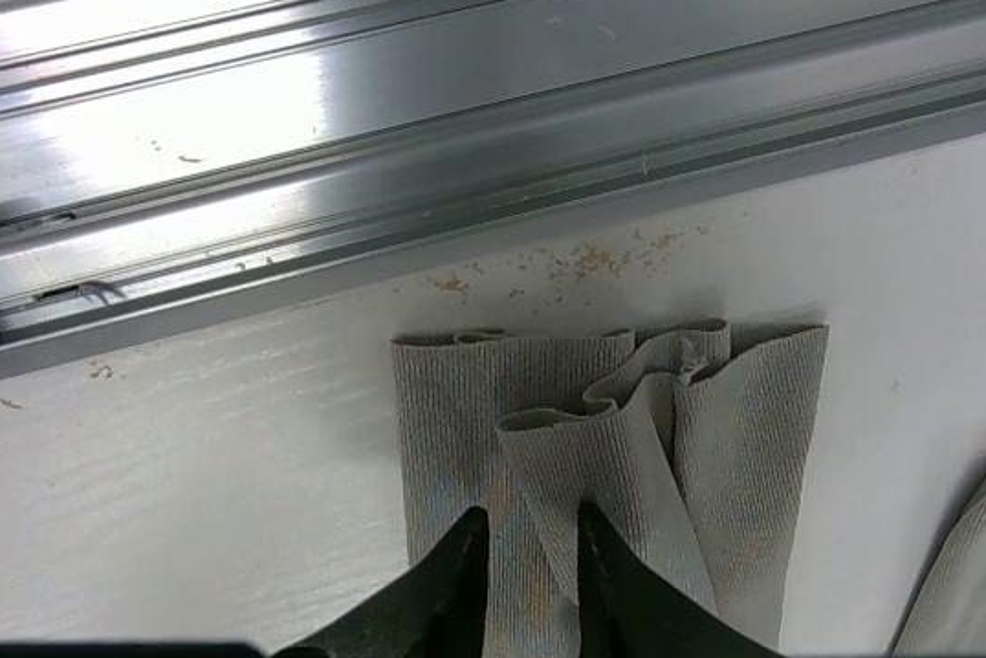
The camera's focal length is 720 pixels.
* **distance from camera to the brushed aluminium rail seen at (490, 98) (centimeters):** 16.3
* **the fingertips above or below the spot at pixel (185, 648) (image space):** above
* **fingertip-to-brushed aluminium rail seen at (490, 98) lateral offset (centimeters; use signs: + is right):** -0.8
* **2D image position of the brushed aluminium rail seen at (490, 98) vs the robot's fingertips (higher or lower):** higher
